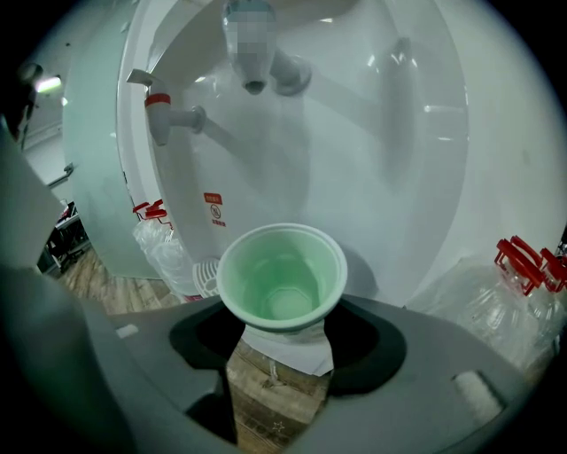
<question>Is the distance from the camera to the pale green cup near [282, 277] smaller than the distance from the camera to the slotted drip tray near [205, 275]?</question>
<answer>yes</answer>
